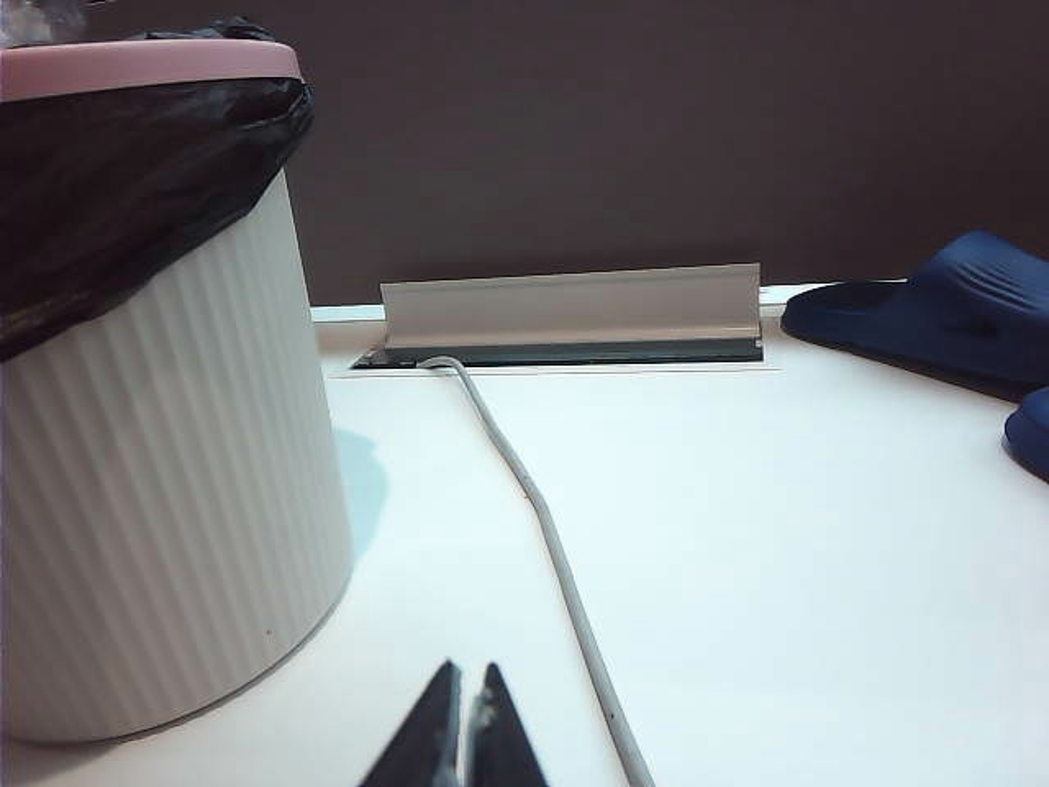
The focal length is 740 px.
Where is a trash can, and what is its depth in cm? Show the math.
Position in the image: (166, 491)
Edges: (167, 39), (180, 718)
Size in pixels = √((180 − 167)² + (718 − 39)²) = 679 px
Actual size ≈ 27.1 cm
Depth = focal length × actual size / size in pixels = 740 × 27.1 / 679 = 29.5 cm
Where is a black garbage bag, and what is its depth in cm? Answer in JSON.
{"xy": [115, 181], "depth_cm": 24.1}
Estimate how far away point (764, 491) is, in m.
0.440
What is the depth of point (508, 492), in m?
0.469
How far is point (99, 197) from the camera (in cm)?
24.0
